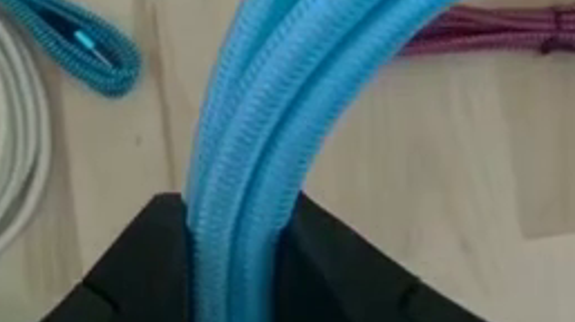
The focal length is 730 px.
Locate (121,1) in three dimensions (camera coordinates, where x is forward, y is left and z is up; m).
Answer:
(0.317, 0.075, 0.072)

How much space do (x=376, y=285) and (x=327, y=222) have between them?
0.74 inches

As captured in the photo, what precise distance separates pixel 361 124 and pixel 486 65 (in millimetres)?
57

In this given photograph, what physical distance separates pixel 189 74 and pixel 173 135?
2.8 centimetres

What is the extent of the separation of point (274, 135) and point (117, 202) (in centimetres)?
24.3

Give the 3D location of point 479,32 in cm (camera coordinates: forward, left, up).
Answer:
(31.3, -7.7, 5.3)

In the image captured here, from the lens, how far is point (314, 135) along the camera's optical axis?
90 millimetres

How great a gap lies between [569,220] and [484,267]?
0.128ft

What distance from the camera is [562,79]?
32.5 centimetres

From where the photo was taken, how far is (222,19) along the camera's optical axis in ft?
1.04

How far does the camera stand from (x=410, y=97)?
32.3 cm

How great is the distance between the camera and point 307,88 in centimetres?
8.8

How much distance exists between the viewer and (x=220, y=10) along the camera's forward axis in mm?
318

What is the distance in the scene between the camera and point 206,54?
319 mm

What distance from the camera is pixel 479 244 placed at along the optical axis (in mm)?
326

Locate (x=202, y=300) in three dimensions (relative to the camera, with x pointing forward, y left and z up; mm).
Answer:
(93, 11, -18)

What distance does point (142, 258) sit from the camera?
0.08 metres
